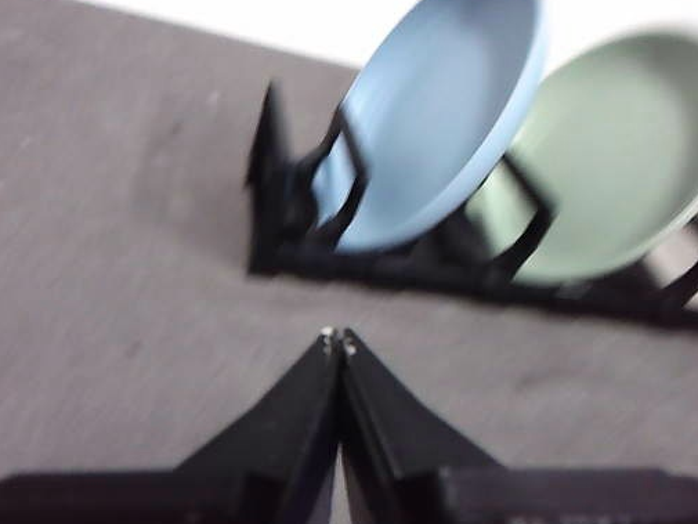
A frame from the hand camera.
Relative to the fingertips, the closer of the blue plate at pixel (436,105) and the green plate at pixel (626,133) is the blue plate.
